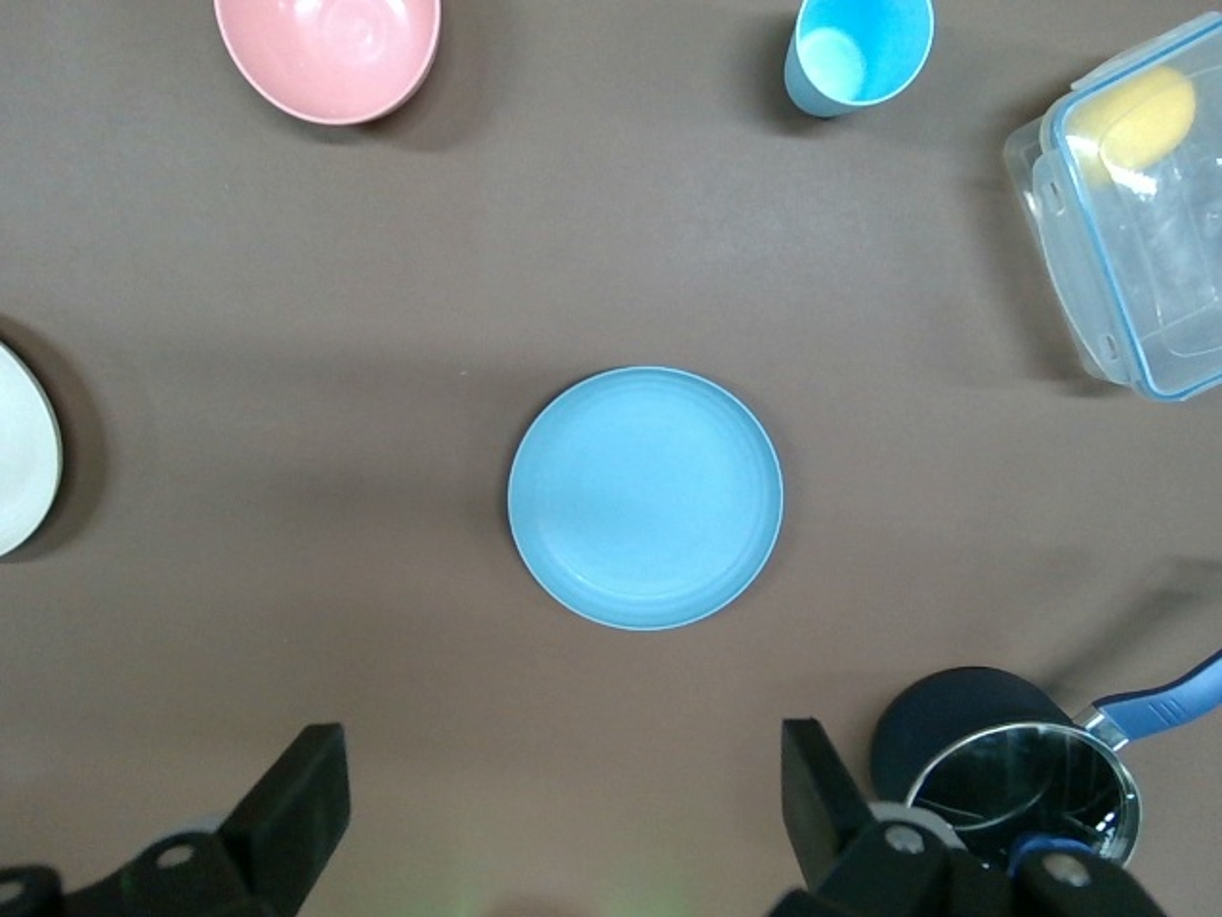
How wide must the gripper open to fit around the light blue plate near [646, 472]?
201 mm

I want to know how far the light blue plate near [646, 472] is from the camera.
550 mm

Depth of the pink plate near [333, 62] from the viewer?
489 mm

